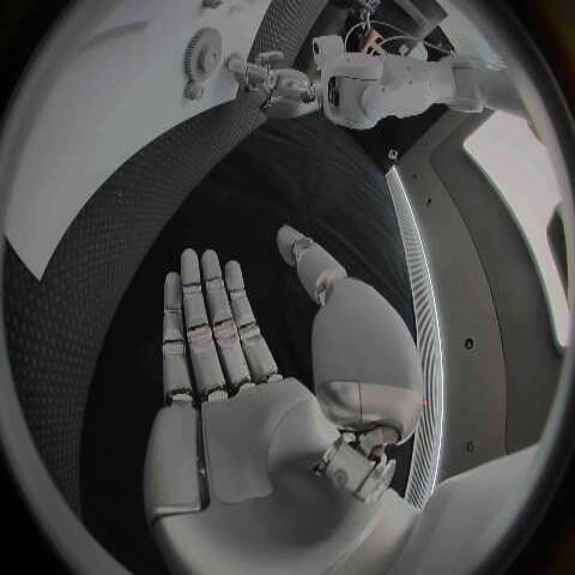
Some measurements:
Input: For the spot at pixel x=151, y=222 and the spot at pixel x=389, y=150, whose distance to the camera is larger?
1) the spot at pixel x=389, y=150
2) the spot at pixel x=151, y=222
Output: 1
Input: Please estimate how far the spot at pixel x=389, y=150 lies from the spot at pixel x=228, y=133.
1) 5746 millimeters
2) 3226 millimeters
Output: 2
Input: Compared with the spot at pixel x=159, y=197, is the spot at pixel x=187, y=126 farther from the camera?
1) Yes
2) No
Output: 2
